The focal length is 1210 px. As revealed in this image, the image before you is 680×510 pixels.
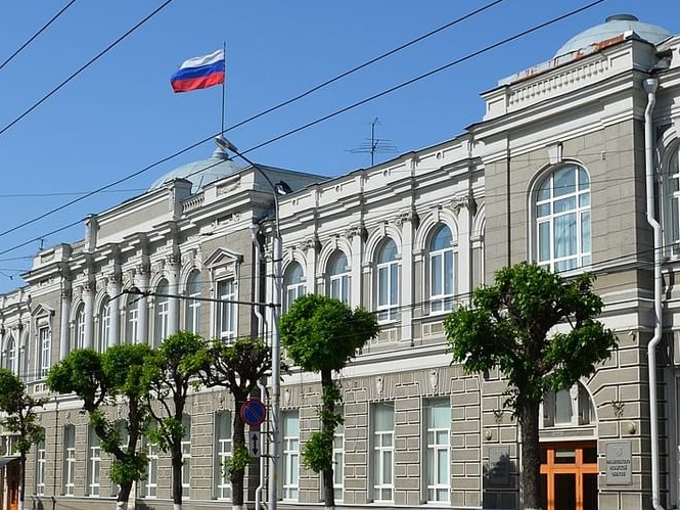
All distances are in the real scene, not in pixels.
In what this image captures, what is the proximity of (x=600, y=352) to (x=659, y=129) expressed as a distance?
6.05 m

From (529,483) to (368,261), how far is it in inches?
547

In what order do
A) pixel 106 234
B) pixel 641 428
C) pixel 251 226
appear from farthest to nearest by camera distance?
pixel 106 234
pixel 251 226
pixel 641 428

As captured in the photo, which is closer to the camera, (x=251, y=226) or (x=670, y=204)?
(x=670, y=204)

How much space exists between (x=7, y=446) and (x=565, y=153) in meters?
39.0

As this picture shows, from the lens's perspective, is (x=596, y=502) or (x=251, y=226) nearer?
(x=596, y=502)

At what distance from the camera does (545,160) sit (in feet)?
92.3

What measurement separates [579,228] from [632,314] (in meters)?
2.83

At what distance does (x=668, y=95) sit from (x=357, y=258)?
1250 centimetres

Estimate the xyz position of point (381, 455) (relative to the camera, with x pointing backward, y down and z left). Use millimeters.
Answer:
(-34565, 5724, -1197)

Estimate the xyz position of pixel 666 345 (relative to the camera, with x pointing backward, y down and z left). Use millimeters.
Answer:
(-25168, 1888, -6766)

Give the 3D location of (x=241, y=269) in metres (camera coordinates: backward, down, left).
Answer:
(-40.52, 0.48, 3.28)

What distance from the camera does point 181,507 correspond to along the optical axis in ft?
113

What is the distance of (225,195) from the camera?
41.7 metres

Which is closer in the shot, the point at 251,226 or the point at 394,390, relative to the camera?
the point at 394,390

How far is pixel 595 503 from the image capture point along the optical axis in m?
27.2

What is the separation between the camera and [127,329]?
48.0 meters

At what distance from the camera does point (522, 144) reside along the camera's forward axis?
94.3 ft

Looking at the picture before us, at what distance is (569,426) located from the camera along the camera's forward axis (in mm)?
27424

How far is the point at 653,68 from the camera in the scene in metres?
26.2

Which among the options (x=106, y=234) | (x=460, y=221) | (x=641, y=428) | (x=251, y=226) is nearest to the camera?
(x=641, y=428)

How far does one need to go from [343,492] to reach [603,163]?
1375 centimetres

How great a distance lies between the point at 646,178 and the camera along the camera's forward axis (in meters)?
25.9
